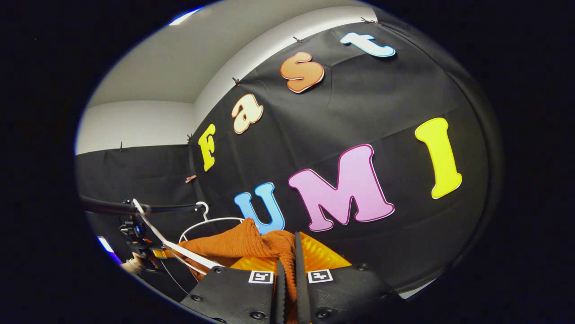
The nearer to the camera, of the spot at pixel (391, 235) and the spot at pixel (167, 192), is the spot at pixel (391, 235).
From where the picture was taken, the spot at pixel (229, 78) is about 129 centimeters away.
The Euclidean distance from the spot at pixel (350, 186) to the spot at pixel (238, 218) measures 61 centimeters.
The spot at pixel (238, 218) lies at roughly 72 centimeters from the camera.
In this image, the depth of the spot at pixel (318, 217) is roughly 51 centimeters.
